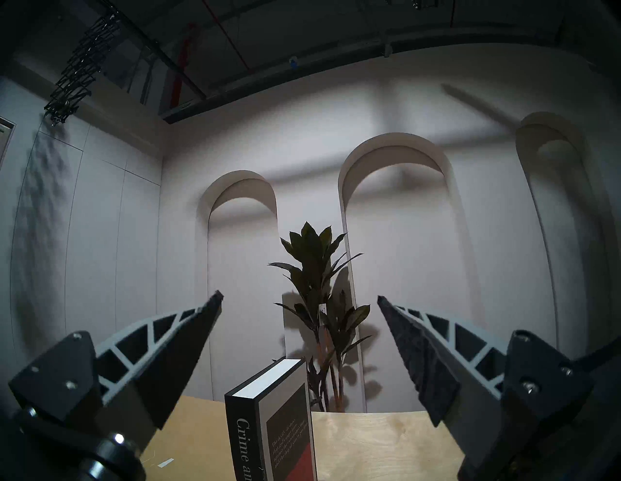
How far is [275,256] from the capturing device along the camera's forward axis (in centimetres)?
194.9

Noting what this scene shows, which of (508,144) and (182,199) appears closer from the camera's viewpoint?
(508,144)

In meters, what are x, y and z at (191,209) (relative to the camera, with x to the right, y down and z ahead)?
(-1.016, -0.261, 2.069)

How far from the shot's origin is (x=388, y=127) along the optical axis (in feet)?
5.52

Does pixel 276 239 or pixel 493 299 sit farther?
pixel 276 239

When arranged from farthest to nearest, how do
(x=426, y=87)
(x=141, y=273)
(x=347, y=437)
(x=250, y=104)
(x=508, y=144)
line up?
1. (x=250, y=104)
2. (x=141, y=273)
3. (x=426, y=87)
4. (x=508, y=144)
5. (x=347, y=437)

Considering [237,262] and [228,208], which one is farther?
[228,208]

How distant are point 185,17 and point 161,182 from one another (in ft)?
8.43

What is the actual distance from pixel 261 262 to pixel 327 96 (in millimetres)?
1504

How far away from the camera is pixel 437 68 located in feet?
5.42

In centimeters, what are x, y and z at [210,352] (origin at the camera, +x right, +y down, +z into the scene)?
(-82.2, 99.5, 197.4)

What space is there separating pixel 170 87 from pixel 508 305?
442.6 centimetres

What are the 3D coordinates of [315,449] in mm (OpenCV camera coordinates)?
(28, 491, 481)

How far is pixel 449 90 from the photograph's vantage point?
159.5cm

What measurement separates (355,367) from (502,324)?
3.112 ft

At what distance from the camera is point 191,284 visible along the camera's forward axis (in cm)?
192.8

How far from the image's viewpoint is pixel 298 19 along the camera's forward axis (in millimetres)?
2875

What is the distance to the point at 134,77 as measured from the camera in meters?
2.99

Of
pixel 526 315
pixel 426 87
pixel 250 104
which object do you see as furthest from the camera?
pixel 250 104

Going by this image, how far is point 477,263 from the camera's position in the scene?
135.2 cm

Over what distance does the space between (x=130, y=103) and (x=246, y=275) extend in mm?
1915

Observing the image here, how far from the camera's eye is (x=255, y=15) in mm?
2755

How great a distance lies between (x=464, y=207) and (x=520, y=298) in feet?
2.20
